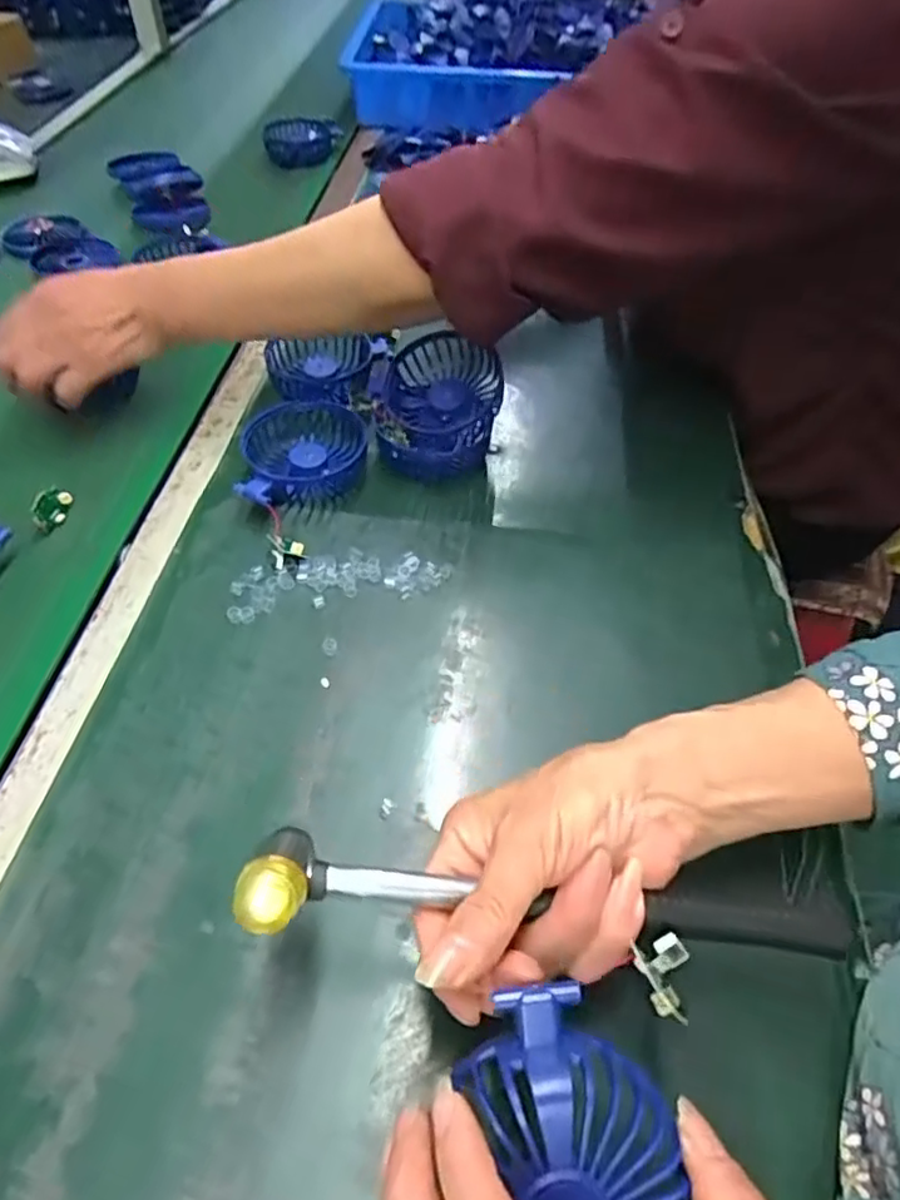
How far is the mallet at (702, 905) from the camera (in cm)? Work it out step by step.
Opposite edges: (239, 873), (840, 897)
True span ≈ 24.8 cm
Span in the image = √((840 − 239)² + (897 − 873)²) = 601 px
Focal length ≈ 720 px
Depth = focal length × true span / span in the image = 720 × 24.8 / 601 = 29.7 cm
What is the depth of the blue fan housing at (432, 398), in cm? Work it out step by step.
Opposite edges: (439, 331), (439, 481)
True span ≈ 11.4 cm
Span in the image = 481 − 331 = 150 px
Depth = focal length × true span / span in the image = 720 × 11.4 / 150 = 54.7 cm
